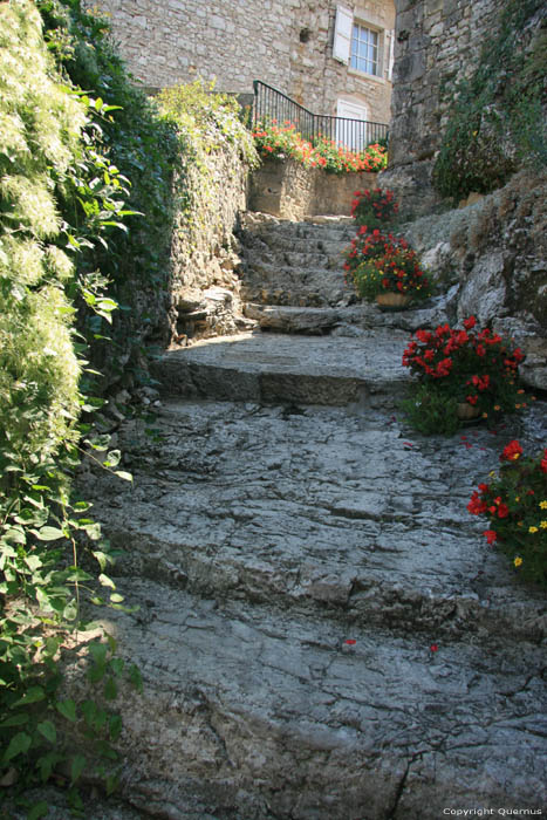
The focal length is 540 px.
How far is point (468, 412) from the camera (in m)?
3.432
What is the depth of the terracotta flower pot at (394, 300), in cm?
635.9
